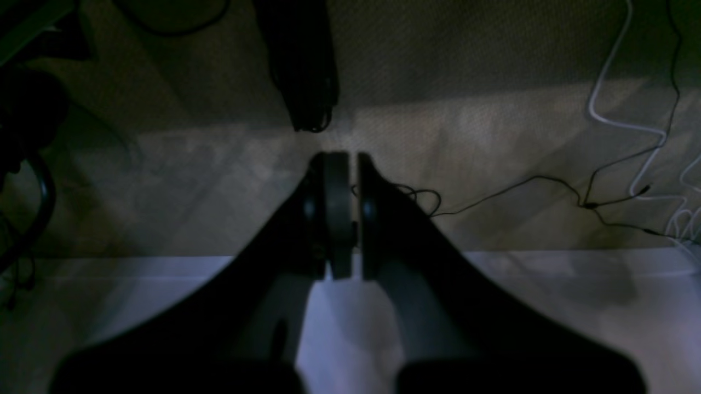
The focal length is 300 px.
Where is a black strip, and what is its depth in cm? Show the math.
Position in the image: (303, 65)
Opposite edges: (269, 69), (334, 57)
Size in pixels = √((334 − 269)² + (69 − 57)²) = 66 px
Actual size ≈ 12.5 cm
Depth = focal length × actual size ÷ size in pixels = 300 × 12.5 ÷ 66 = 56.8 cm
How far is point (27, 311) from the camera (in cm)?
110.1
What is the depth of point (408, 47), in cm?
58.8
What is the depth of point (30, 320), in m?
1.081
